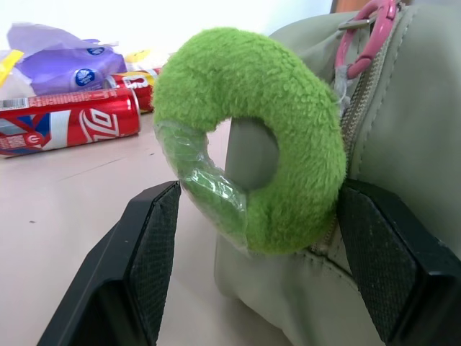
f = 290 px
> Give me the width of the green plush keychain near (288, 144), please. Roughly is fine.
about 8 centimetres
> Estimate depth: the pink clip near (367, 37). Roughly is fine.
about 9 centimetres
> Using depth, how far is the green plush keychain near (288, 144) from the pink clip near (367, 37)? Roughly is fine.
about 4 centimetres
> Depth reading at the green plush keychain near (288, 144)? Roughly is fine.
about 9 centimetres
